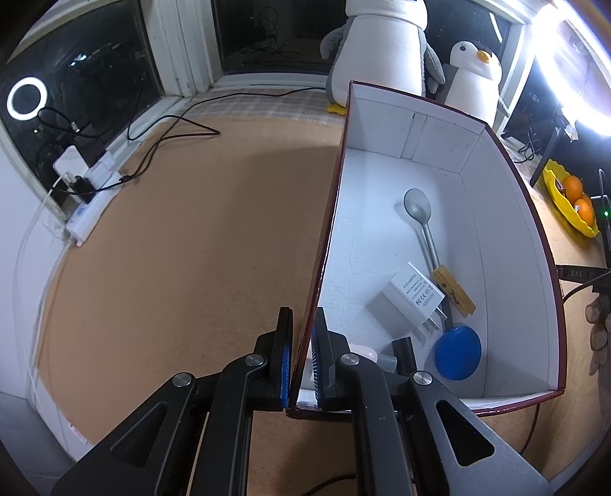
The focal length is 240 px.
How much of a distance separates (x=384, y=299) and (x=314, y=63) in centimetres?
50.8

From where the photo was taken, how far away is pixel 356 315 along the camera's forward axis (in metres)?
0.19

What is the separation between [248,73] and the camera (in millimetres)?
433

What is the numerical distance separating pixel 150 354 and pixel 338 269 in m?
0.20

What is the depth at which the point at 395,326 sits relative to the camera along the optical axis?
185 mm

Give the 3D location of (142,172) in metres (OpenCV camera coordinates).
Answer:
(-0.250, -0.127, 0.291)

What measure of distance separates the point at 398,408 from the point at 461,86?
1.499ft

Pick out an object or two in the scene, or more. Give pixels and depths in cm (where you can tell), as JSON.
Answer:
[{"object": "blue round lid", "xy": [458, 352], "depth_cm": 15.7}, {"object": "wooden clothespin", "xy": [454, 292], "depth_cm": 18.4}, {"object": "dark red box", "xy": [333, 213]}, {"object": "white charger", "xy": [411, 295], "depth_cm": 17.5}, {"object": "power strip", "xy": [89, 217]}, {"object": "grey spoon", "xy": [420, 217], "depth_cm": 23.0}]

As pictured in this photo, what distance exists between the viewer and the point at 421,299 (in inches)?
6.79

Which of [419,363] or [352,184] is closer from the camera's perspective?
[419,363]

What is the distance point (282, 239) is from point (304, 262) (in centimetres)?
3.4

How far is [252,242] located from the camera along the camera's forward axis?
228 millimetres

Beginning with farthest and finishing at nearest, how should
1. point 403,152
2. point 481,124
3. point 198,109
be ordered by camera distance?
point 198,109 → point 403,152 → point 481,124

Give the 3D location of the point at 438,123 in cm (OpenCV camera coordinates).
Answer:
(17.4, -16.5, 22.7)

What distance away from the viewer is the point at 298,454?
0.444 ft

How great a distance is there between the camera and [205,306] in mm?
196

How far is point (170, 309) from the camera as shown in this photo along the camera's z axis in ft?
0.64

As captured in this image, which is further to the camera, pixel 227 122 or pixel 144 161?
pixel 227 122
